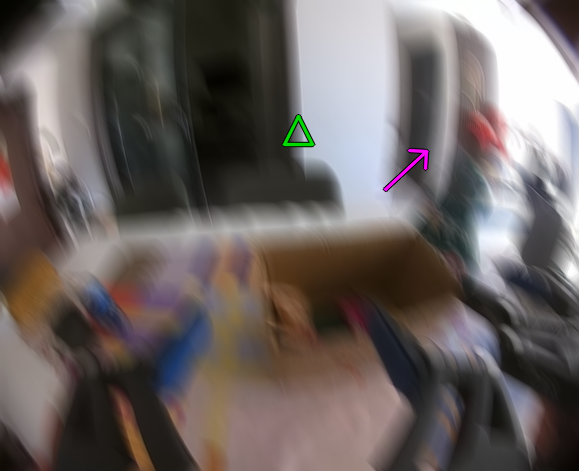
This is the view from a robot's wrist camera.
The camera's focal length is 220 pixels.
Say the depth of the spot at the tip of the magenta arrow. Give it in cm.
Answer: 252.0 centimetres
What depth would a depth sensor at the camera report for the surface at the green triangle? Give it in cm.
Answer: 116.6 centimetres
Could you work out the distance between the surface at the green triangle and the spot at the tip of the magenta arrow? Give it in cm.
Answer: 244.9 centimetres
